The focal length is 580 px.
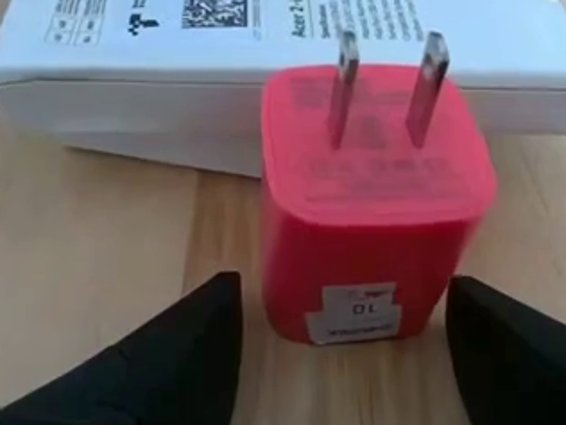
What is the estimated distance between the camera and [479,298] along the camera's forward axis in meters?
0.09

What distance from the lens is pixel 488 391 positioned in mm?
85

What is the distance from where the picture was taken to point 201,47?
9.7 centimetres

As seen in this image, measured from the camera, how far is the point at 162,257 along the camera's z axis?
10.5 centimetres

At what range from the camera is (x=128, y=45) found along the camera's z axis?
0.318 feet

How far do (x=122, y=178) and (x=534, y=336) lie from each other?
0.261 ft

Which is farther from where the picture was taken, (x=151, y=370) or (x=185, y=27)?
(x=185, y=27)

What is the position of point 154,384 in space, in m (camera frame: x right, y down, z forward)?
(-0.014, 0.019, 0.063)

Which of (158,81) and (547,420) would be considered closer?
(547,420)

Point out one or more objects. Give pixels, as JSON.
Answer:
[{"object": "red-pink plug adapter", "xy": [378, 225]}]

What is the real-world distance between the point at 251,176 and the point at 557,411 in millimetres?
70

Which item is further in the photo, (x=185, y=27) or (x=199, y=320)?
(x=185, y=27)

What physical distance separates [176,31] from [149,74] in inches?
0.41

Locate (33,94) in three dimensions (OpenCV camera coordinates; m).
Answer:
(-0.041, -0.020, 0.096)

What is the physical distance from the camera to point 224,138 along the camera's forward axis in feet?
0.35

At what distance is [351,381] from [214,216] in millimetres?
40

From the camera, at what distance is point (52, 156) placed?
4.61 inches

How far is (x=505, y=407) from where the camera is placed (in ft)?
0.26
